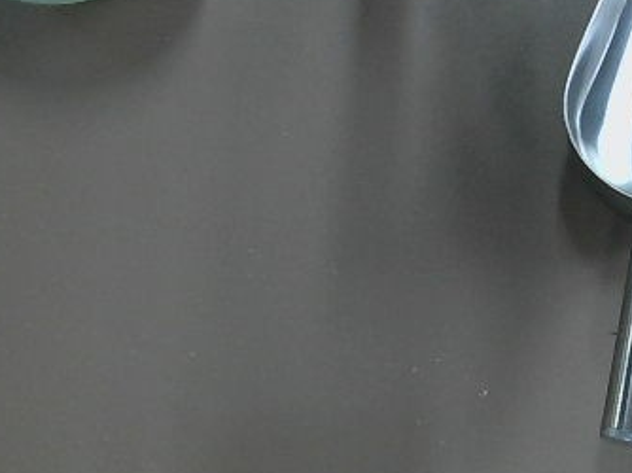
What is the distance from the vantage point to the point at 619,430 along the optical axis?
0.315m

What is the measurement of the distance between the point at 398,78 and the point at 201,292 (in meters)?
0.137

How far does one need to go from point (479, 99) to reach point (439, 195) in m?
0.050

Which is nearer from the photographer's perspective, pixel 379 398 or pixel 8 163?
pixel 379 398

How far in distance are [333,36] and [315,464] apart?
20.2cm

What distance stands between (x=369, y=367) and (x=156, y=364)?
9.8 cm

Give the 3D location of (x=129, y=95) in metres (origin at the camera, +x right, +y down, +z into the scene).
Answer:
(-0.089, -0.068, 0.443)

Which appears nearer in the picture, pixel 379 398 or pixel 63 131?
pixel 379 398

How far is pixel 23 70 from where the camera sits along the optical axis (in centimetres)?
45.6

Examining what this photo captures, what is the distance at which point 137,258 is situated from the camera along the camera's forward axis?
1.392ft

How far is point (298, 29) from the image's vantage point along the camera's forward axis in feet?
1.424

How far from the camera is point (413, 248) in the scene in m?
0.400

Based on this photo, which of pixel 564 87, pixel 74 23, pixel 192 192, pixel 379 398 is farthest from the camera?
pixel 74 23

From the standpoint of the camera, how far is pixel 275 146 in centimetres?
42.3

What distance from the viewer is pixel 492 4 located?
41.8 cm

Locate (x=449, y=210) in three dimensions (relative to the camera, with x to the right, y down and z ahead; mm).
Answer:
(61, -12, 401)

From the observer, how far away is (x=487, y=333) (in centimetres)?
38.6

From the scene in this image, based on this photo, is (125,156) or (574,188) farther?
(125,156)

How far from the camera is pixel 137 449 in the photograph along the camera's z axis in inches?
15.94

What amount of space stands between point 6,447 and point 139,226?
117 mm

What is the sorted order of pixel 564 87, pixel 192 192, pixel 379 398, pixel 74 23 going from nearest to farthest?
pixel 564 87 → pixel 379 398 → pixel 192 192 → pixel 74 23

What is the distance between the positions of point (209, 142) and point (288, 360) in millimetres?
112

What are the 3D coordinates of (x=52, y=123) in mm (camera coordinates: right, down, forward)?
(-126, -54, 447)
